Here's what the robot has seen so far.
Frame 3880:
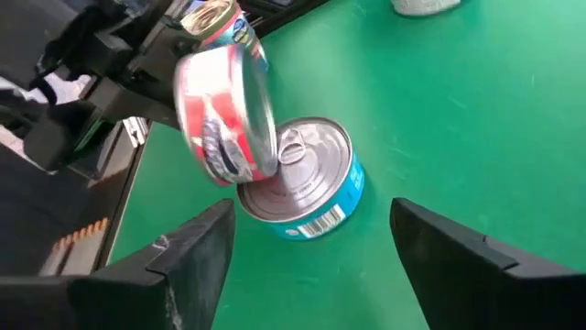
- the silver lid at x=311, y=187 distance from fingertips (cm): 7.2
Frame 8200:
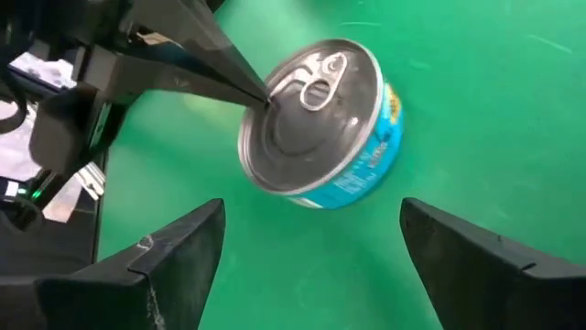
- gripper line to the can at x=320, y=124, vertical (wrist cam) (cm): 2.3 up
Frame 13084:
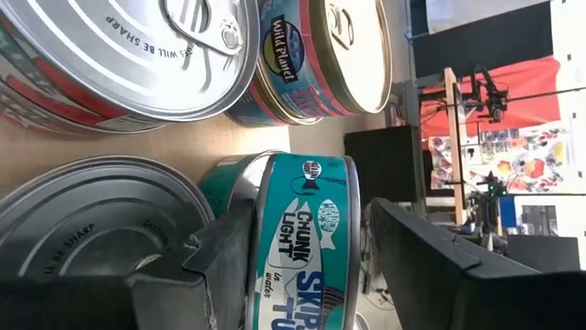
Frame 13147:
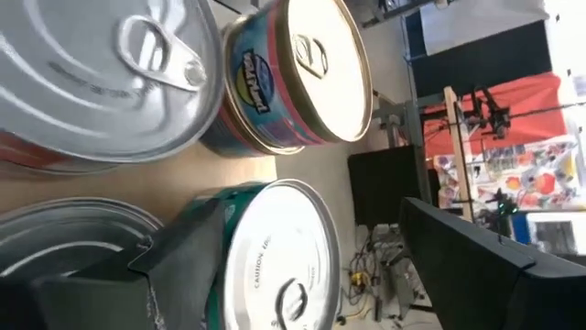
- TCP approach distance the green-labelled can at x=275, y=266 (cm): 4.3
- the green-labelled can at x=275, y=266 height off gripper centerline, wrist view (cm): 6.0 down
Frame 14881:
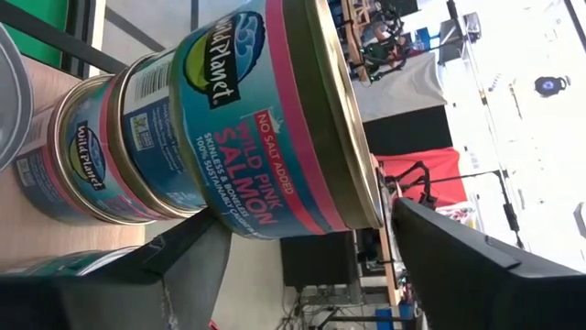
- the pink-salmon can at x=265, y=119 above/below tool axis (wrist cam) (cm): 3.7 up
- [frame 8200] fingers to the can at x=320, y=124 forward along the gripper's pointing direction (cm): 4.2
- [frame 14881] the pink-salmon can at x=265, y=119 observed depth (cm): 8.4
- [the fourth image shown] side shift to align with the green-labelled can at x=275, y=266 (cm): 2.0 left
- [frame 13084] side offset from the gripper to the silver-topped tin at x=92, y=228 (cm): 7.3 left
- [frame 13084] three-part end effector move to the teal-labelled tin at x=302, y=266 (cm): 0.7 left; 0.5 down; 2.2 back
